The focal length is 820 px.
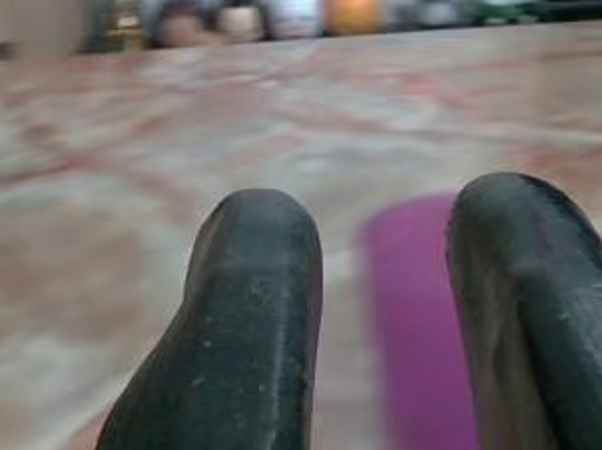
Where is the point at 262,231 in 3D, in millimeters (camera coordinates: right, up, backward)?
(-4, -1, -87)

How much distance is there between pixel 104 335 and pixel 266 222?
12.55 inches

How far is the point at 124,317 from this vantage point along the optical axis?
40.3 centimetres

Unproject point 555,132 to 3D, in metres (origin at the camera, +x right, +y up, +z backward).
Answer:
(0.189, 0.068, -0.601)

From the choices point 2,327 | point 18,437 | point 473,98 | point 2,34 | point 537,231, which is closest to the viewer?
point 537,231

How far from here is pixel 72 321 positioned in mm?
405

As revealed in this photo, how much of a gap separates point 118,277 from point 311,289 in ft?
1.227

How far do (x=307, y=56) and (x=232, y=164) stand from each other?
31.8cm

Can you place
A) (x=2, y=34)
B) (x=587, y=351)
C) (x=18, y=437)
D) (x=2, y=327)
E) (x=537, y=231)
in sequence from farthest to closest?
(x=2, y=34) > (x=2, y=327) > (x=18, y=437) > (x=537, y=231) > (x=587, y=351)

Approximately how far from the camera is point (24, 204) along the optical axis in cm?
53.5

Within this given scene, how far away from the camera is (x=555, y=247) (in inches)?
3.23

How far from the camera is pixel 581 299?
72mm

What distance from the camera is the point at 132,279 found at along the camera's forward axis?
0.438 m

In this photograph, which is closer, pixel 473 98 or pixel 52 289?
pixel 52 289

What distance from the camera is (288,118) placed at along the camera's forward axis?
66.4cm

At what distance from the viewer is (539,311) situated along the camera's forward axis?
0.238ft

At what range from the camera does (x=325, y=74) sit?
0.797 m

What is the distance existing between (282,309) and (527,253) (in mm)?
27

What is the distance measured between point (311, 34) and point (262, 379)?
4.964ft

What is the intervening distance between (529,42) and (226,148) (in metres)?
0.430

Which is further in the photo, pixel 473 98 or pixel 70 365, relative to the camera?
pixel 473 98

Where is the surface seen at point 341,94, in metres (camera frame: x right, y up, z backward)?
(0.036, 0.115, -0.722)

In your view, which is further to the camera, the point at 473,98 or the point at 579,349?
the point at 473,98
